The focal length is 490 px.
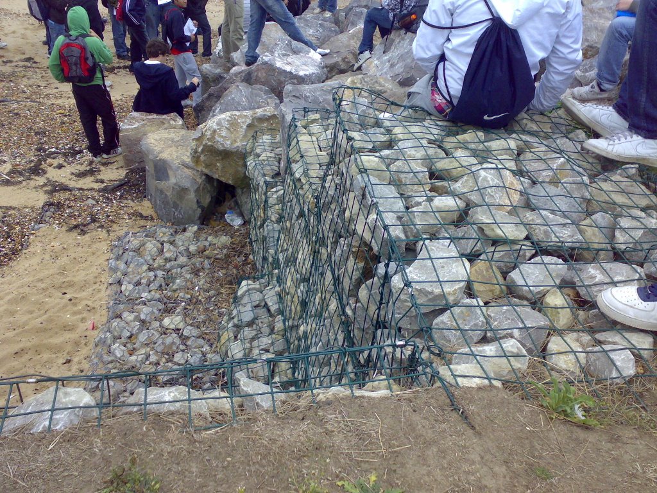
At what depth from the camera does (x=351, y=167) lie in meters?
3.04

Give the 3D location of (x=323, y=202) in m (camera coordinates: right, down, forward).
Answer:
(-0.04, -0.30, 3.35)

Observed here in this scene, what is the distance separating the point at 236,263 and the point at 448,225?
2732mm

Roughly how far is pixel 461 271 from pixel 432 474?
3.34 feet

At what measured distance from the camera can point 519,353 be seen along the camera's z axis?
194cm

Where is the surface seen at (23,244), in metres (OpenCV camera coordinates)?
(-3.10, -0.02, 4.94)

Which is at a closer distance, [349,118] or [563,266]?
[563,266]

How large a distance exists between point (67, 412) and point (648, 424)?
2.02 m

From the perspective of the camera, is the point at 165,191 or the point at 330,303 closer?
the point at 330,303

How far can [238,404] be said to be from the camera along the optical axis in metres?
1.80

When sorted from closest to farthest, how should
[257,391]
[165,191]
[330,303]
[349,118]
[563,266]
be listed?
[257,391] < [563,266] < [330,303] < [349,118] < [165,191]

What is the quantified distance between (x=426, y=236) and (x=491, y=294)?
1.44ft

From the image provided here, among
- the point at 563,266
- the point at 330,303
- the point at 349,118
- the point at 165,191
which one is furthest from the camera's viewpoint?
the point at 165,191

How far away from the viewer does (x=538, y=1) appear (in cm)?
281

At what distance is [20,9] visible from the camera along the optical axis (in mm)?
12500

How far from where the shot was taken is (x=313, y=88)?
16.1 ft

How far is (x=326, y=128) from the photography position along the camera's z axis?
411 cm

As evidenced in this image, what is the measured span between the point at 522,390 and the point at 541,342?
1.14 ft

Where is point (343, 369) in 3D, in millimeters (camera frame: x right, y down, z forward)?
(67, 544, 2154)

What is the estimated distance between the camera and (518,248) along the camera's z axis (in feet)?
8.12

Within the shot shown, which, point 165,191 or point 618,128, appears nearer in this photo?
point 618,128

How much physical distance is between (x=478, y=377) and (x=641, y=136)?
7.01 ft

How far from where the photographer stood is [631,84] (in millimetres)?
2967
